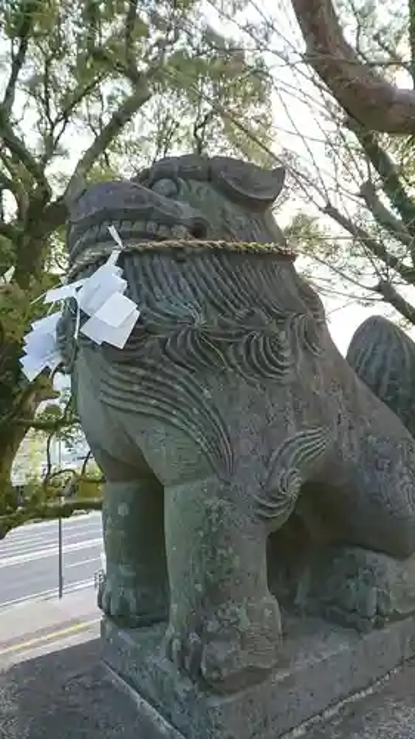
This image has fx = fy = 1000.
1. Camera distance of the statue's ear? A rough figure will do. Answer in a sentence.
The photo places the statue's ear at a depth of 2.1 m.
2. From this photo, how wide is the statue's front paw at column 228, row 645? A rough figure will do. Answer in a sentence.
From the image, the width of the statue's front paw at column 228, row 645 is estimated at 0.2 m.
